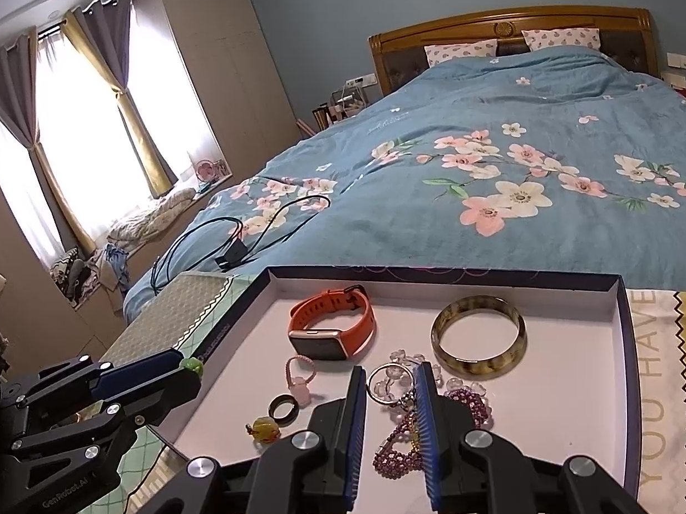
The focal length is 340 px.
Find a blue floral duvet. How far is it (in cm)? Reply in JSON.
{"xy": [558, 159], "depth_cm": 58.7}
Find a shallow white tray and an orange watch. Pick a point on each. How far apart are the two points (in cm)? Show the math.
Shallow white tray: at (570, 398), depth ≈ 16.6 cm
Orange watch: at (329, 345), depth ≈ 22.6 cm
Offset across the image ≈ 14.3 cm
Depth offset = 22.6 − 16.6 = 6.0 cm
Total distance = √(offset across the image² + depth offset²) = √(14.3² + 6.0²) = 15.5 cm
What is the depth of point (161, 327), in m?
0.352
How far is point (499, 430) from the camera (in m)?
0.166
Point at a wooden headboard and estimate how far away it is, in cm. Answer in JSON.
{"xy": [388, 46], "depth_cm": 182.4}
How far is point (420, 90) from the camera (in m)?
1.423
